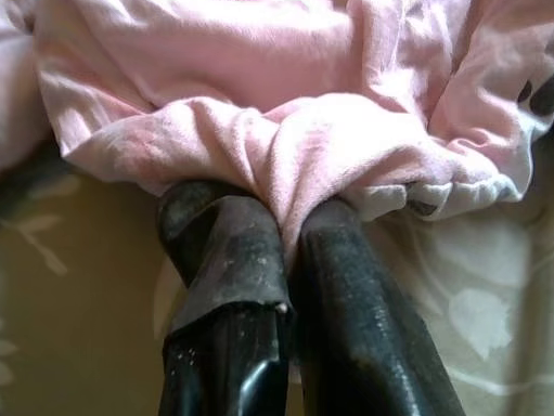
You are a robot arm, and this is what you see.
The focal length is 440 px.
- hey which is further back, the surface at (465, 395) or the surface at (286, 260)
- the surface at (465, 395)
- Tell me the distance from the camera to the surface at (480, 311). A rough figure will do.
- 18 cm
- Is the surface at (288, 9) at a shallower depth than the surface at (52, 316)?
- yes
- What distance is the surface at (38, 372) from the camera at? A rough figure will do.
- 20 cm
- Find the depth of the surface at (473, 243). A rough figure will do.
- 19 cm
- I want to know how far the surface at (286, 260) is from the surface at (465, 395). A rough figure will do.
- 14 cm
